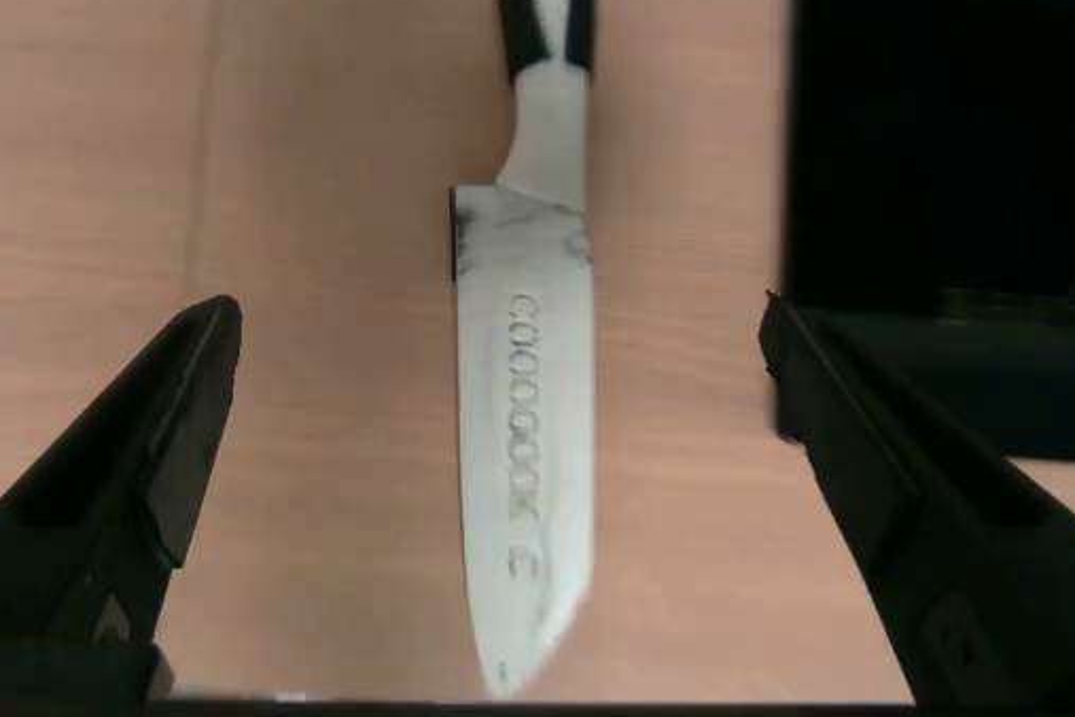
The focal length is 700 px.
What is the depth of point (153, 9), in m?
0.253
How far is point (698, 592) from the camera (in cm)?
24.0
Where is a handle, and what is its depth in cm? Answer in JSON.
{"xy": [558, 100], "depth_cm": 24.0}
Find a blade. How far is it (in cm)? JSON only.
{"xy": [522, 253], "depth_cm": 23.4}
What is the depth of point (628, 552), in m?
0.240
